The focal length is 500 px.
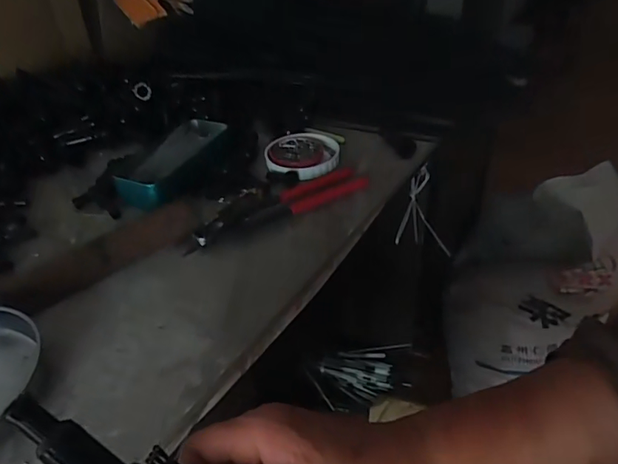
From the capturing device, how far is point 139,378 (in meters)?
0.374

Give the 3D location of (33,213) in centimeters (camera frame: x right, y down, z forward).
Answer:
(-31.4, -2.2, 56.5)

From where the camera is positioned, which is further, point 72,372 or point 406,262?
point 406,262

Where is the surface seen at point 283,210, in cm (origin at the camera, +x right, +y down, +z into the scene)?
(-2.7, -2.3, 51.9)

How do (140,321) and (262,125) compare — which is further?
(262,125)

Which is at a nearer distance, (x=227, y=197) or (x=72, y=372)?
(x=72, y=372)

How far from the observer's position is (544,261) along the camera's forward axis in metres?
1.032

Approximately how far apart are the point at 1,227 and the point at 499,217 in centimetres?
87.0

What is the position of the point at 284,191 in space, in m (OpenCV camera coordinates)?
(-0.027, -0.044, 0.541)

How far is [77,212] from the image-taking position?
56.1 cm

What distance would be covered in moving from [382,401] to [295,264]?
83.6 centimetres

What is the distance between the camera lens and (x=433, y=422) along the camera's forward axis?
27.1 centimetres

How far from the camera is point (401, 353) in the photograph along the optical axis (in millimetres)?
1217

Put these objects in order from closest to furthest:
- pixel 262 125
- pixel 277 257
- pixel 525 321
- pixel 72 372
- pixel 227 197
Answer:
1. pixel 72 372
2. pixel 277 257
3. pixel 227 197
4. pixel 262 125
5. pixel 525 321

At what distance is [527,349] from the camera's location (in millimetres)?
1050

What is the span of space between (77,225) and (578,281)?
79.2cm

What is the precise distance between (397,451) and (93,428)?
0.217 meters

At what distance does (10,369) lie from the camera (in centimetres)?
39.1

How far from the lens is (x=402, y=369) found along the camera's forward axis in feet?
4.012

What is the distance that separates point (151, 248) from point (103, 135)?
27.4 cm

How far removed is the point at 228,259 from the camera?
471 mm

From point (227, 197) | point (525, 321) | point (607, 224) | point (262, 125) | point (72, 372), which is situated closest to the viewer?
point (72, 372)

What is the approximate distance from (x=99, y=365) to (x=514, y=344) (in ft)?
2.962
